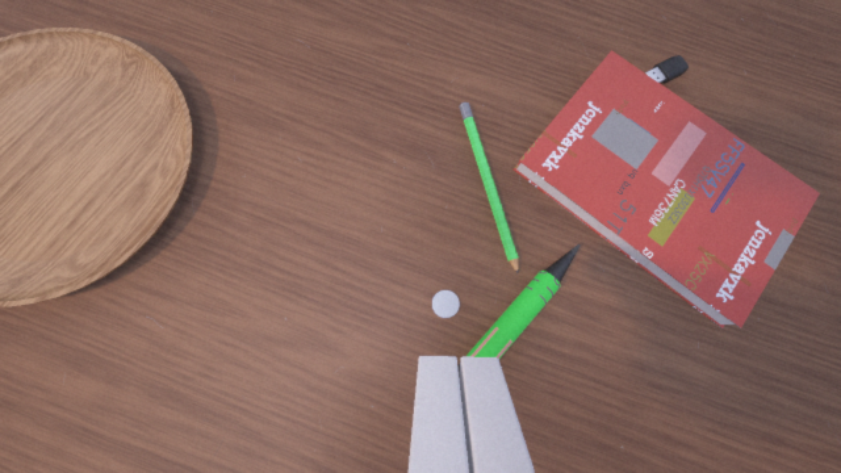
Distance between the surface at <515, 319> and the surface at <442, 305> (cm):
5.0 centimetres
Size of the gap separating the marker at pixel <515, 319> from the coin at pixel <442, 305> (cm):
2.3 centimetres
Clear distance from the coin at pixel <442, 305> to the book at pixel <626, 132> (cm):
10.3 centimetres
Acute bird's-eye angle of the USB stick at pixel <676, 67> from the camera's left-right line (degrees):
29°
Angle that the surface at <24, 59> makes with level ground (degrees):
23°
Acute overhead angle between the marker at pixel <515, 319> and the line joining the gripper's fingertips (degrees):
48°
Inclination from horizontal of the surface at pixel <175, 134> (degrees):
21°
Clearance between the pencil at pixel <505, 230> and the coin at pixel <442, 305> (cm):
4.4 centimetres
